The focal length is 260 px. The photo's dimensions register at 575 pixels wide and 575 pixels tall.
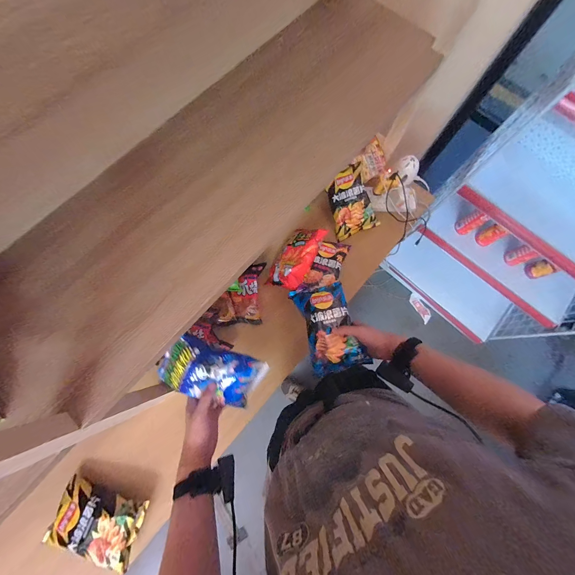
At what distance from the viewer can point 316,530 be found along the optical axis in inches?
10.50

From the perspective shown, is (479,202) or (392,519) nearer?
(392,519)

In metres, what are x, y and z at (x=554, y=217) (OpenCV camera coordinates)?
(1.033, -0.270, 0.991)

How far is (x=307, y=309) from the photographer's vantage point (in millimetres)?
591

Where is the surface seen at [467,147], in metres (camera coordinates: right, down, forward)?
(0.753, -0.585, 1.070)

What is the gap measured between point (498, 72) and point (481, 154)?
252 mm

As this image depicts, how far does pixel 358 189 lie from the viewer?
29.09 inches

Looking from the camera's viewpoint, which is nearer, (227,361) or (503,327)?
(227,361)

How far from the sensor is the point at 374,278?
153.7 centimetres

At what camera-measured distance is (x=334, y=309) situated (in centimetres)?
59.3

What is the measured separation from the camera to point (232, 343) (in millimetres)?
694

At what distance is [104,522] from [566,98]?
1385 mm

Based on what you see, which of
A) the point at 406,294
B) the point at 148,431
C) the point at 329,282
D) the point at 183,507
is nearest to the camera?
the point at 183,507

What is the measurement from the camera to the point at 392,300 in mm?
1548

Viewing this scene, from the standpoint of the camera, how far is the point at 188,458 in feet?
1.475

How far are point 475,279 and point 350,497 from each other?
4.188ft

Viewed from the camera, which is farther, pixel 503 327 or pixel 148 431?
pixel 503 327

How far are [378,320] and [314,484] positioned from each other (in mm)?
1404

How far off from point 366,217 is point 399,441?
0.611 metres

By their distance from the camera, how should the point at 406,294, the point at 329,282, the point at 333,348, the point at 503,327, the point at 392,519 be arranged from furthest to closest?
1. the point at 406,294
2. the point at 503,327
3. the point at 329,282
4. the point at 333,348
5. the point at 392,519

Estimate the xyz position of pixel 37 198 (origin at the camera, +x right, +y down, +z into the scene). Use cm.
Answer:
(-57.3, -20.5, 58.6)

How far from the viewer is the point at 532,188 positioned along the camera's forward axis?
0.967 metres

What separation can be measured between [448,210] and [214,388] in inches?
45.01
